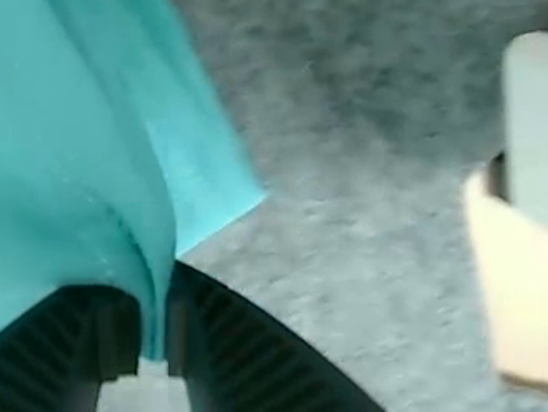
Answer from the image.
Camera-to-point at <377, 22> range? Roughly 17.0 centimetres.
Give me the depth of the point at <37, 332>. Roughly 10.9 centimetres.
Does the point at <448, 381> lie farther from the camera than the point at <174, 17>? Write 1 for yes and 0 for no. 1
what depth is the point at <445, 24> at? Roughly 17.4 centimetres.
